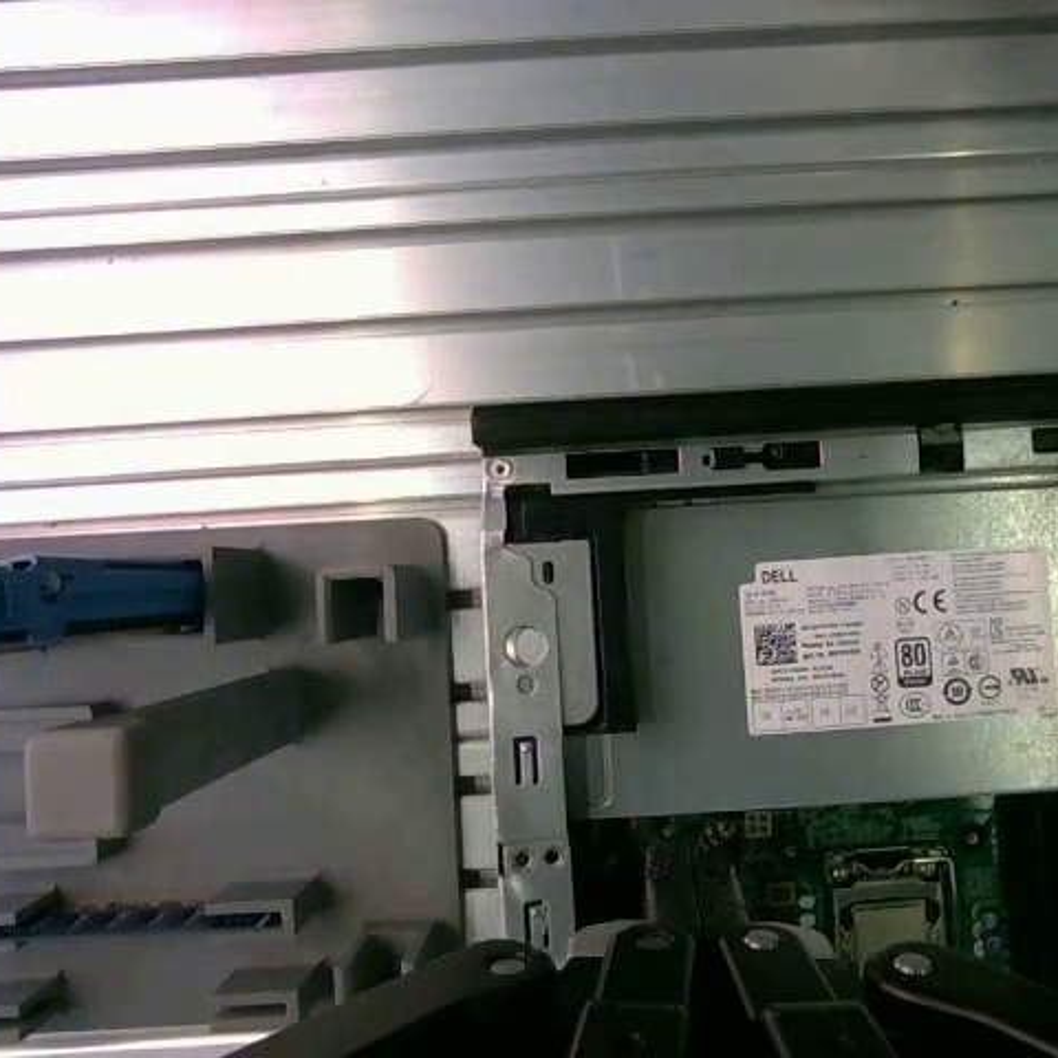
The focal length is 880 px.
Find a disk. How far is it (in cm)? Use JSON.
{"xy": [69, 598], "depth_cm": 25.3}
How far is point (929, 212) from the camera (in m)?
0.38
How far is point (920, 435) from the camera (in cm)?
20.7
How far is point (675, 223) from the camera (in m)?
0.38
